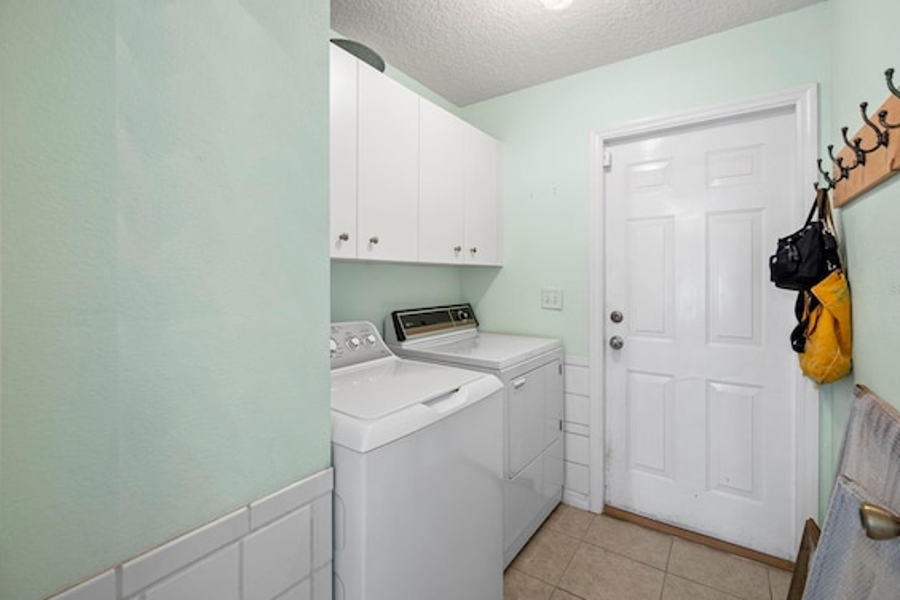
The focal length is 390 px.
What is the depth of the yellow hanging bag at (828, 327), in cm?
139.2
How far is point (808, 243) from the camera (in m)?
1.416
